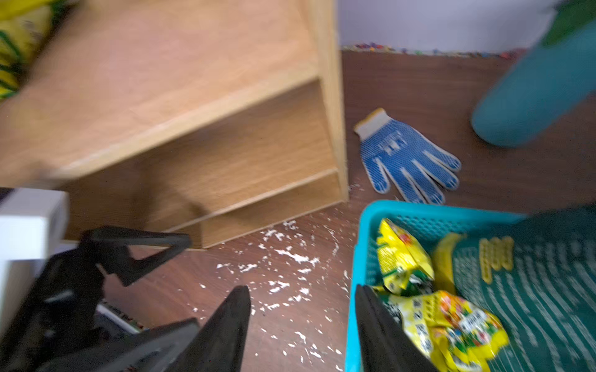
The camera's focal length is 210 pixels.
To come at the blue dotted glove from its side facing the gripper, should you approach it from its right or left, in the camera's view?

left

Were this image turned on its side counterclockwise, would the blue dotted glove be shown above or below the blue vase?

below

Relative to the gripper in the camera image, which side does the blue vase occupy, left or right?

right

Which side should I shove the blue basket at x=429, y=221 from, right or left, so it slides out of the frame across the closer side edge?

left

